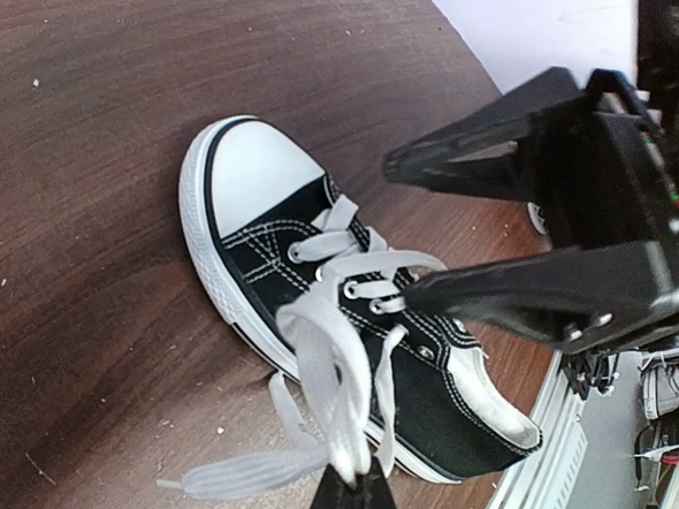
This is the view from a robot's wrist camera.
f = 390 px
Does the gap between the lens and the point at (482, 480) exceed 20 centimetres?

yes

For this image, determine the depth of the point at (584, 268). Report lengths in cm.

It's roughly 9.2 centimetres from the lens.

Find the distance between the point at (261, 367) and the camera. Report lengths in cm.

About 18.9 centimetres.

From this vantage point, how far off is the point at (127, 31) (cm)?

Estimated at 19.8 centimetres.

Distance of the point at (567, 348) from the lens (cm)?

12.3 centimetres, roughly.

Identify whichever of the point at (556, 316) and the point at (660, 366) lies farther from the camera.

The point at (660, 366), by depth.

